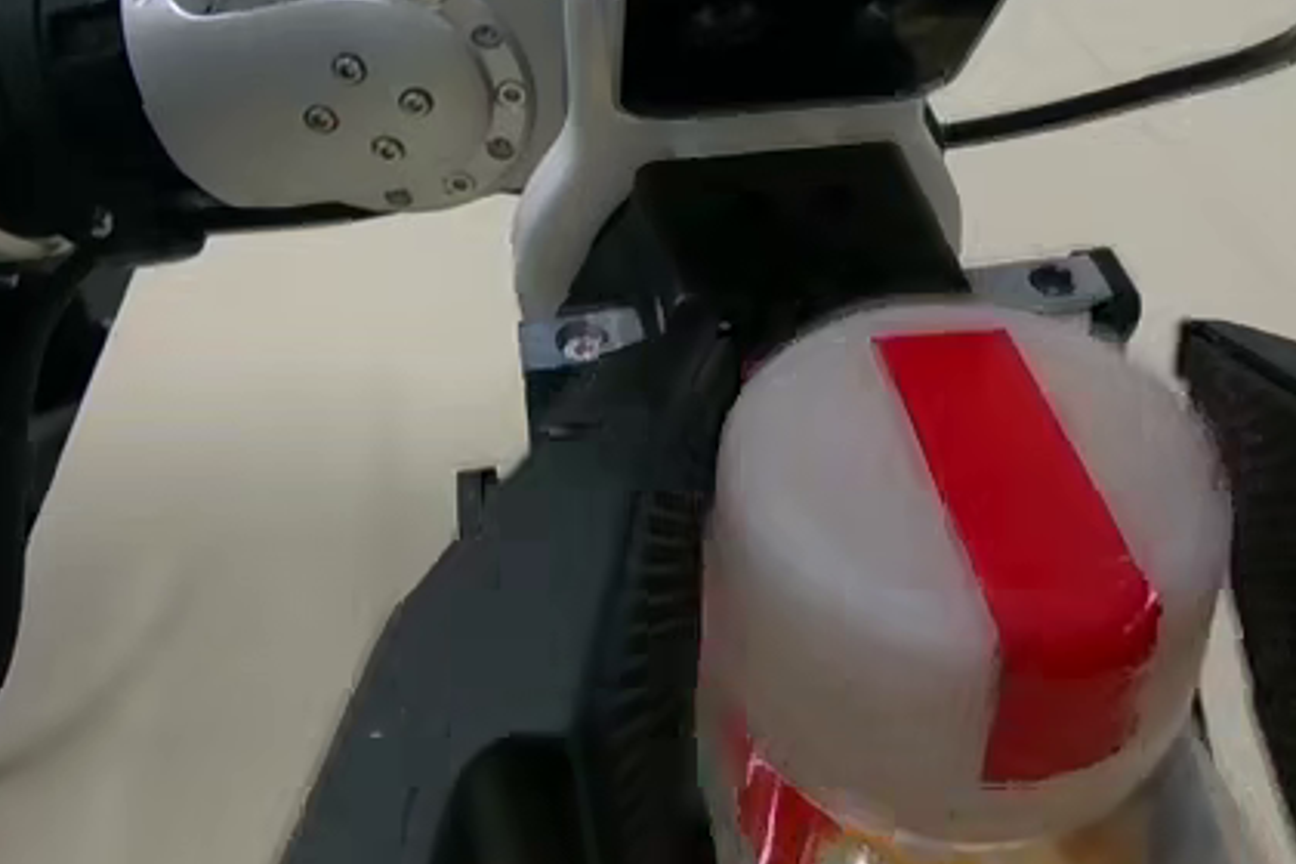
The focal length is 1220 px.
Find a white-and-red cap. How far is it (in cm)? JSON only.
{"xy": [973, 523], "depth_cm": 8.3}
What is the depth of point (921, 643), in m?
0.078
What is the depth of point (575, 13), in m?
0.141
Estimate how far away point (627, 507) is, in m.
0.073
